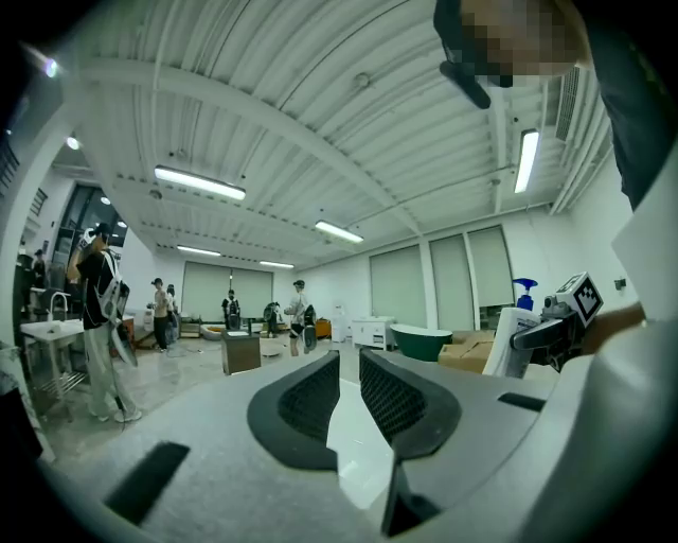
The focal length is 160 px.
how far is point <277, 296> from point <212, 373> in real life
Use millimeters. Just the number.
3991

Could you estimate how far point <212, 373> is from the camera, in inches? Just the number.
74.9

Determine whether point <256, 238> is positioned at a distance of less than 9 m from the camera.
Yes.

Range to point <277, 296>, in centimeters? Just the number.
581.1

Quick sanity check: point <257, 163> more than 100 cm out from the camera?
Yes.

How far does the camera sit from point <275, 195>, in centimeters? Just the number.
228.9

